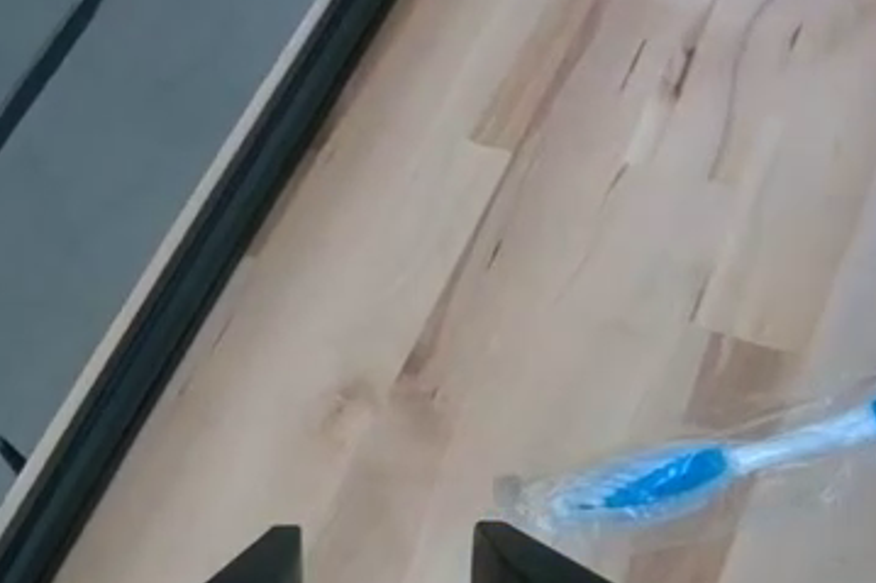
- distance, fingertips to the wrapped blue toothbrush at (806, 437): 90 mm
